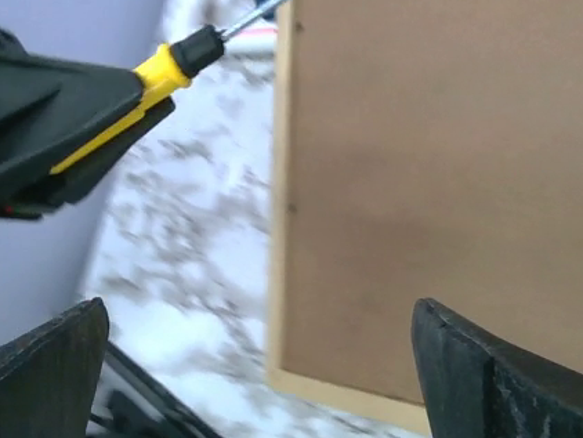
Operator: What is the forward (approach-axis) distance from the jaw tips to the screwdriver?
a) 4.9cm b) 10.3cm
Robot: b) 10.3cm
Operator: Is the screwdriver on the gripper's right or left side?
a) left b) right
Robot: a) left
